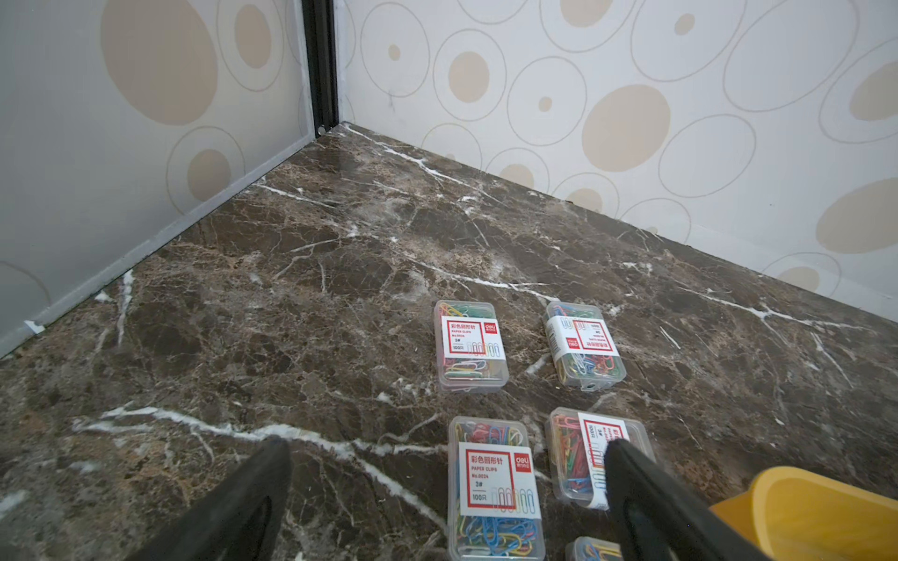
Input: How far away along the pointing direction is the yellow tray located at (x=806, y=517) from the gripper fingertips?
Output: 51 mm
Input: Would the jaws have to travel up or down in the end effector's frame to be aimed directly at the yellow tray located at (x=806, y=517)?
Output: down
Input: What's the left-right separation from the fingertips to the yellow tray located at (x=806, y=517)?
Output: right by 229 mm
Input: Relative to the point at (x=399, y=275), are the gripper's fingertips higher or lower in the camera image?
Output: lower
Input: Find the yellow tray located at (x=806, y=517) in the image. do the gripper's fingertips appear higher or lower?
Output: higher
